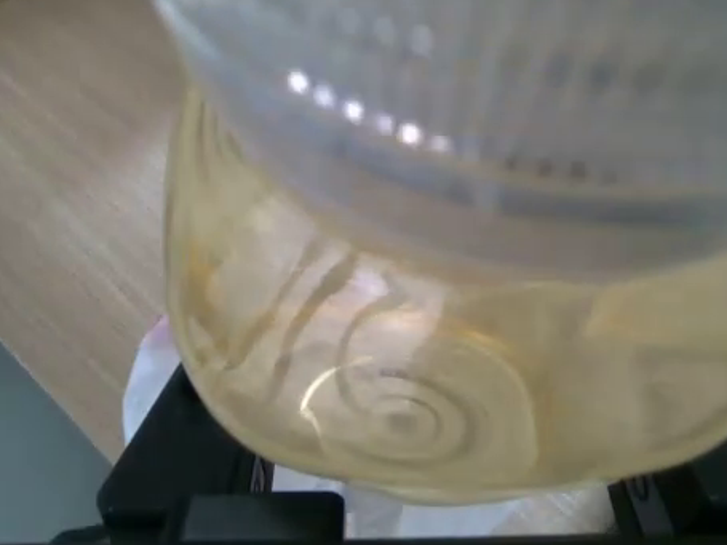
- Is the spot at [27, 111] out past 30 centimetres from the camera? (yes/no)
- yes
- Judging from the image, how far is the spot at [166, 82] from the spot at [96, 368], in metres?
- 0.240 metres
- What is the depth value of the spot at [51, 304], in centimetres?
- 34.0 centimetres
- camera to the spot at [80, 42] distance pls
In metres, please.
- 0.454 metres
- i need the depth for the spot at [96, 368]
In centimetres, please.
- 31.9 centimetres
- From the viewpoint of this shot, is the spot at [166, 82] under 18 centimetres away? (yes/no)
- no
